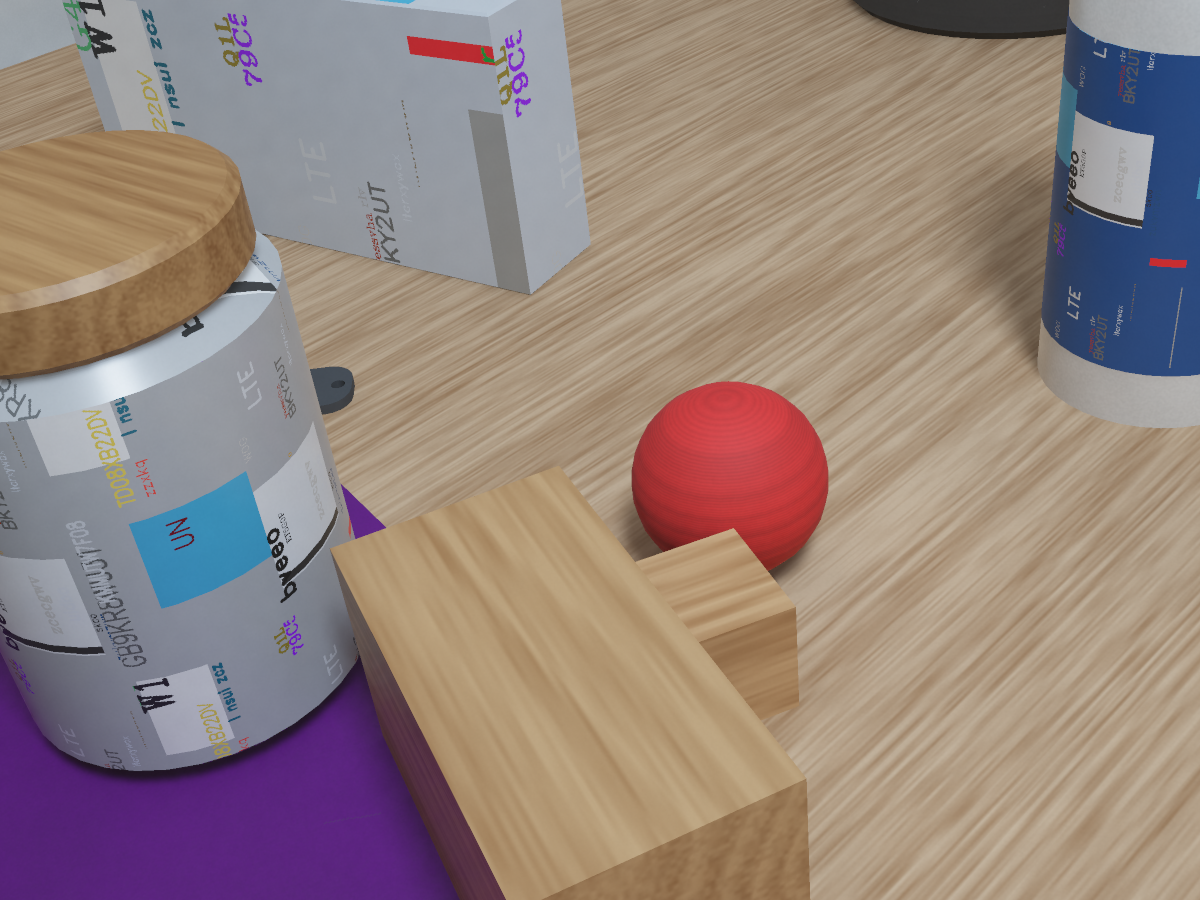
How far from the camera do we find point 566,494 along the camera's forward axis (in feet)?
0.864

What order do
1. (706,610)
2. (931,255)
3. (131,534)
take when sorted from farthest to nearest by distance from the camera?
(931,255), (706,610), (131,534)

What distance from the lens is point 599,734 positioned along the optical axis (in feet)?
0.702

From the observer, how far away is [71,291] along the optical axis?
0.222 m

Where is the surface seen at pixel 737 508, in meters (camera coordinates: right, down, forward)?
(0.028, 0.012, 0.287)

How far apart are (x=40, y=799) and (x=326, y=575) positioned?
73 mm

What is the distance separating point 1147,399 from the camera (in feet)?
1.109

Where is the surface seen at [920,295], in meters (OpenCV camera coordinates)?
(0.092, -0.044, 0.403)

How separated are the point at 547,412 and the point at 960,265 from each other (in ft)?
0.438

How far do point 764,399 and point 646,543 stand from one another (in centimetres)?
5.0

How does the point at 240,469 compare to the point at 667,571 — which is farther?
the point at 667,571

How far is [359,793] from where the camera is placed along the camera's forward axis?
0.901ft

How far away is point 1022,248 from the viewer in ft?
1.374

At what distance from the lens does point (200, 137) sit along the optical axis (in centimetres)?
46.9

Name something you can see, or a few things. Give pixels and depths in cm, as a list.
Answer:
- ball [731, 471]: 28.7 cm

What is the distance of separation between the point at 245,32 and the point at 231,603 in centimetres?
23.3

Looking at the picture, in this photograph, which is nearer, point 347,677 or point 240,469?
point 240,469

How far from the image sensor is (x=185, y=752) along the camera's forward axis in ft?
0.902
